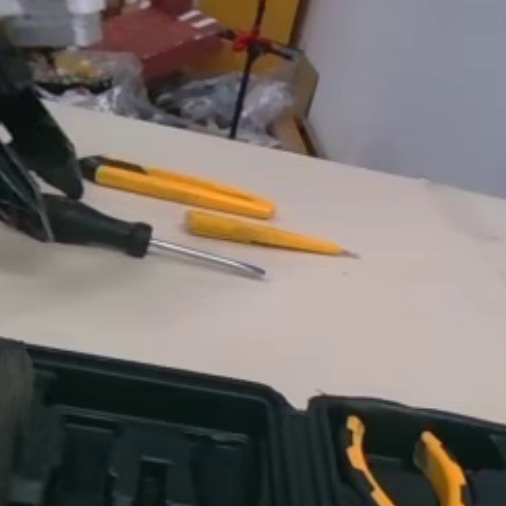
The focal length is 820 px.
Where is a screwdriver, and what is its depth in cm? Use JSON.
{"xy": [79, 225], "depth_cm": 44.8}
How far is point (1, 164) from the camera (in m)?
0.41
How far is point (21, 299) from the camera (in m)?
0.41
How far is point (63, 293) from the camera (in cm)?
42.2
